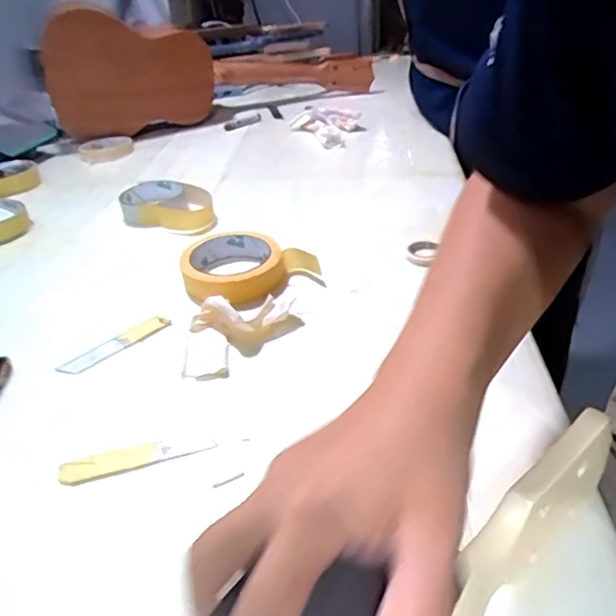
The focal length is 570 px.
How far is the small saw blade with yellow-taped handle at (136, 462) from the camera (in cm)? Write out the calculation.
Edge pixels: (57, 477), (211, 439)
Physical span ≈ 10.7 cm
Apparent span = √((211 − 57)² + (477 − 439)²) = 159 px
Depth = focal length × physical span ÷ apparent span = 570 × 10.7 ÷ 159 = 38.4 cm
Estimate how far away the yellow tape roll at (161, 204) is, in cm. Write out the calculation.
Edge pixels: (118, 199), (214, 212)
Physical span ≈ 11.7 cm
Apparent span = √((214 − 118)² + (212 − 199)²) = 97 px
Depth = focal length × physical span ÷ apparent span = 570 × 11.7 ÷ 97 = 68.8 cm
